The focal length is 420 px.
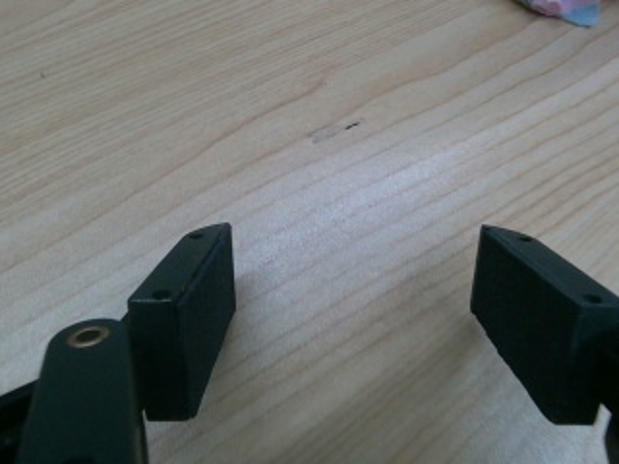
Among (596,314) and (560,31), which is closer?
(596,314)

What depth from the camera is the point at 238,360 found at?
0.101 m

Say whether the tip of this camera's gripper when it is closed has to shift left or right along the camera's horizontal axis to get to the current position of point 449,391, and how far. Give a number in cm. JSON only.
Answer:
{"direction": "right", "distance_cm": 2.3}

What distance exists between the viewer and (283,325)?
4.16 inches

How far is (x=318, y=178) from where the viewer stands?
12.6cm

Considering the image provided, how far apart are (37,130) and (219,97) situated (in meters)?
0.057

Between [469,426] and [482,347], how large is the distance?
0.019 metres

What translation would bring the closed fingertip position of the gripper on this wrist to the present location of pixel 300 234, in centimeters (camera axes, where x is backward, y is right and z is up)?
(-0.4, -1.3, 0.7)

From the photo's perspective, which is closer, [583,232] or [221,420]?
[221,420]

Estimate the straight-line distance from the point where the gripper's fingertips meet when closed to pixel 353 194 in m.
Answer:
0.022

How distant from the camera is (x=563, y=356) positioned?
2.61 inches

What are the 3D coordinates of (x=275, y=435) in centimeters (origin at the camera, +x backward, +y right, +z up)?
(-9.4, -0.8, -4.6)

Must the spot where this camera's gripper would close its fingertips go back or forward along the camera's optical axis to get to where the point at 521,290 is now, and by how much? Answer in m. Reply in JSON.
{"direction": "back", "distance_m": 0.037}

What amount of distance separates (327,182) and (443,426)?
0.071 m

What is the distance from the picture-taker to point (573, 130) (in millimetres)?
139

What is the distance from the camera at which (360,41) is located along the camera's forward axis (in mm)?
155

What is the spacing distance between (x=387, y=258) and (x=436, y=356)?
28 mm

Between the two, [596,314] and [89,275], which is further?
[89,275]

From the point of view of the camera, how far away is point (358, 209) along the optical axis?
0.401 feet

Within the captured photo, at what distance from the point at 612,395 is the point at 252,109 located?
11.8 cm

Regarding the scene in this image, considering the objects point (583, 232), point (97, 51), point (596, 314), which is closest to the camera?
point (596, 314)

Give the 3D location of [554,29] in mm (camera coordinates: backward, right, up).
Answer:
(-163, 96, 80)

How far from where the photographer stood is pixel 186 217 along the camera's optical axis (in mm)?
119

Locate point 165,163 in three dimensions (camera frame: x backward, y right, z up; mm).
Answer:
(-127, -43, 21)

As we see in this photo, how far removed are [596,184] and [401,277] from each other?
0.238ft

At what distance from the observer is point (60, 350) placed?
2.38 inches

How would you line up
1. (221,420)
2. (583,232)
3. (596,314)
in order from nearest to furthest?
(596,314) < (221,420) < (583,232)
